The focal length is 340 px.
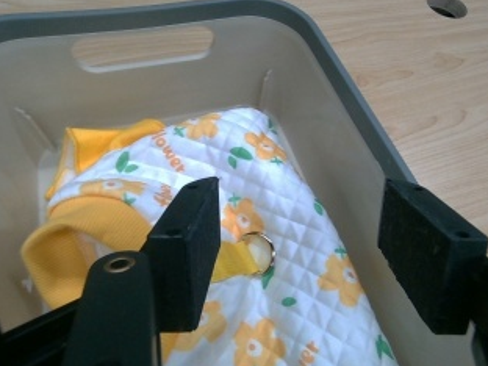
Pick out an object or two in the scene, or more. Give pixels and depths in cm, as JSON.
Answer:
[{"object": "bin", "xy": [343, 121], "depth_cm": 18.2}]

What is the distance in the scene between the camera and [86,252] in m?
0.166

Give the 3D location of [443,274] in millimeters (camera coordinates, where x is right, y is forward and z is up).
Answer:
(43, 69, -20)

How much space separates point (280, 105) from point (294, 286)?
0.138 m

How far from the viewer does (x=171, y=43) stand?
284mm

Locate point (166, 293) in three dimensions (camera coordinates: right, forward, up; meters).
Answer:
(-0.017, 0.075, -0.024)

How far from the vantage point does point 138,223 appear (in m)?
0.162

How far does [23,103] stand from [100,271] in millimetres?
193

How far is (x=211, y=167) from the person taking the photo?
202mm

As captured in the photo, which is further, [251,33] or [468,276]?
[251,33]

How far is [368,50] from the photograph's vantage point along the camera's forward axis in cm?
32.9

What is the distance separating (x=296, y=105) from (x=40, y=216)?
0.179 metres

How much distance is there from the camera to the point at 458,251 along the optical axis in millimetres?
66

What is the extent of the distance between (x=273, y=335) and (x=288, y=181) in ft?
0.265

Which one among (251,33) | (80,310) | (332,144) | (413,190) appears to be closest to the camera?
(80,310)

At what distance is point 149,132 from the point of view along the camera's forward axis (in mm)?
211

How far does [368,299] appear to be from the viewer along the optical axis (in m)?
0.186

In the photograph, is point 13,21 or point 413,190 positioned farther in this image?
point 13,21
